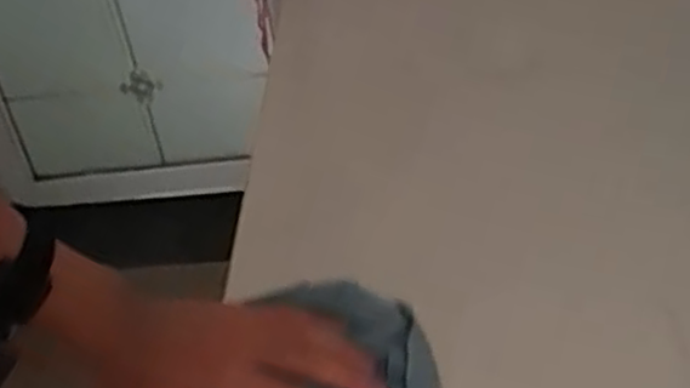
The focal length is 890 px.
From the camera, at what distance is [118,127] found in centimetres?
232.6

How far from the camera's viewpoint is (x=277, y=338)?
60.5 centimetres

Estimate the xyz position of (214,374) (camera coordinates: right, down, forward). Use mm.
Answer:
(-83, 115, 594)

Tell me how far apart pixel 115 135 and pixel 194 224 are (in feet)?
1.06

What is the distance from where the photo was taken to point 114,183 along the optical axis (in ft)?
7.91

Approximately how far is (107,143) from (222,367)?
6.078 ft

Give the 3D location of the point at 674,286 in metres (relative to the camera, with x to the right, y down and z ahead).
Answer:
(0.522, 0.146, 1.384)

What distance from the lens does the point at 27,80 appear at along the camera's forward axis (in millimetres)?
2256

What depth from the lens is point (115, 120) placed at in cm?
231.3

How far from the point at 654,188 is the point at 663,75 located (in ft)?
0.68

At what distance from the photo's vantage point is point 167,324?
60.9 centimetres

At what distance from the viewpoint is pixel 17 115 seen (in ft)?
7.54

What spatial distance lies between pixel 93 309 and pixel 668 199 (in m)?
0.97

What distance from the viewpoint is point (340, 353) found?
60.5cm

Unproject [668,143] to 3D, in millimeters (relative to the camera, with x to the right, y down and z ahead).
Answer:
(468, -72, 1249)

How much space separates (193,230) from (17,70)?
0.61 meters

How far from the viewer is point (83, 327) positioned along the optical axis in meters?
0.60
